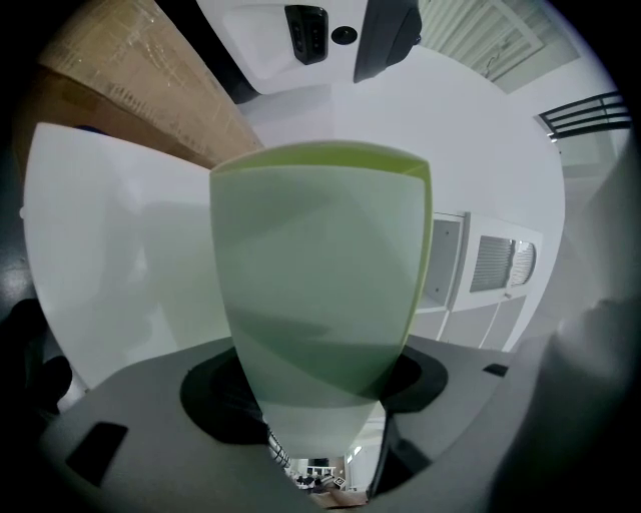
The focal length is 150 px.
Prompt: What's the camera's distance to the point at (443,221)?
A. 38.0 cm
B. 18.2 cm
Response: A

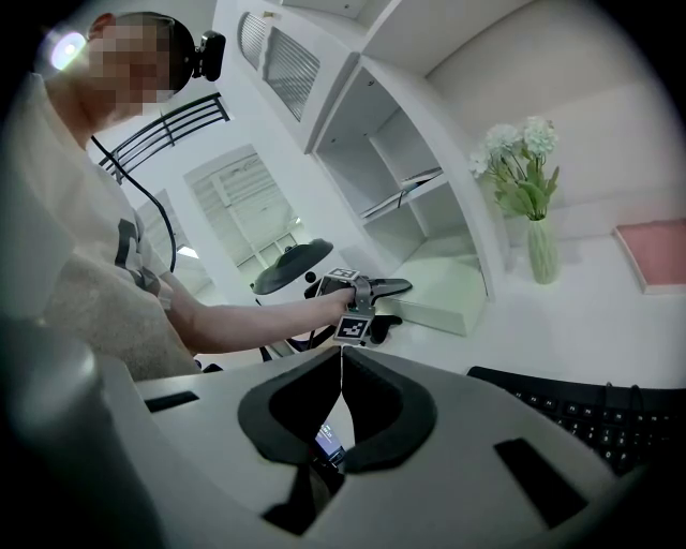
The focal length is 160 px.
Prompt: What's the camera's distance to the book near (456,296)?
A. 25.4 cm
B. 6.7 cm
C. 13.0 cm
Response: A

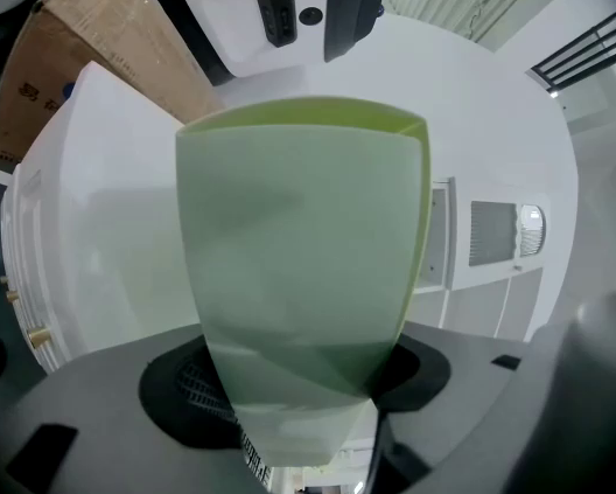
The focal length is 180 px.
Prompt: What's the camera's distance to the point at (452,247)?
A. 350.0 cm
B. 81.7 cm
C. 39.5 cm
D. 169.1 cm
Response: C

